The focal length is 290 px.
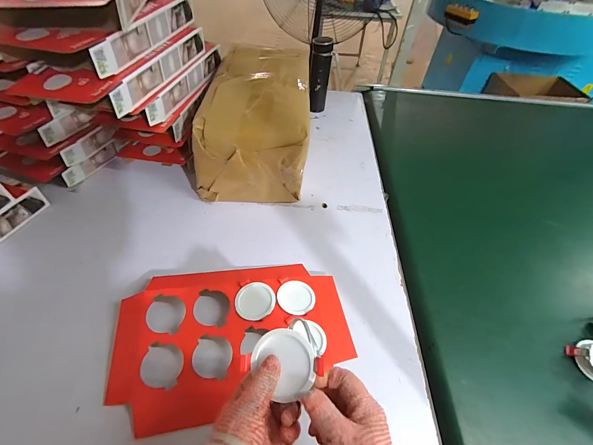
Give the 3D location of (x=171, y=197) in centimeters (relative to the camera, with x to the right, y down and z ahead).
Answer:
(-31.9, -6.4, 74.0)

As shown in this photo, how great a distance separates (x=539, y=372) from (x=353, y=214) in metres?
0.469

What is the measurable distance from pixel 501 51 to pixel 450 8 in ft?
1.607

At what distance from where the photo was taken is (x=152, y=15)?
0.582m

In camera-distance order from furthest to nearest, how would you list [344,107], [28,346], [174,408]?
1. [344,107]
2. [28,346]
3. [174,408]

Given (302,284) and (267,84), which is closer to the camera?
(302,284)

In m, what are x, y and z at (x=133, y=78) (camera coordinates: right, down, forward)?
(-0.305, -0.268, 0.541)

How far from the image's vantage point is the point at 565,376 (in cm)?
51.0

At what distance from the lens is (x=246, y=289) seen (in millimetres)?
537

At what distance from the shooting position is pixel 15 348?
493 millimetres

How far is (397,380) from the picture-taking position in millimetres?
494

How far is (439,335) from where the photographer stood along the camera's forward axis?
0.547 m

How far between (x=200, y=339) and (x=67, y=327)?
0.930 feet

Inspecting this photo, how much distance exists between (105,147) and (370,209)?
0.733 meters

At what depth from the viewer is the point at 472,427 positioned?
0.456 metres

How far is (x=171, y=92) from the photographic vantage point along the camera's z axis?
647 millimetres

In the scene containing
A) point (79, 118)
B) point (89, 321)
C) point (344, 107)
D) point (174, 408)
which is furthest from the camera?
point (344, 107)

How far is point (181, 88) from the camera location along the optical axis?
0.680 meters

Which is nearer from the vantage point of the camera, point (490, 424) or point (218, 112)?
point (490, 424)

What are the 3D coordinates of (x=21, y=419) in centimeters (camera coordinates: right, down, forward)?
(-44.9, 32.1, 47.4)

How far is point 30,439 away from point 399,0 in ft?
9.257

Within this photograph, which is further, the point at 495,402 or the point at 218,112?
the point at 218,112

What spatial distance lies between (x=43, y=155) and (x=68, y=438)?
579 mm
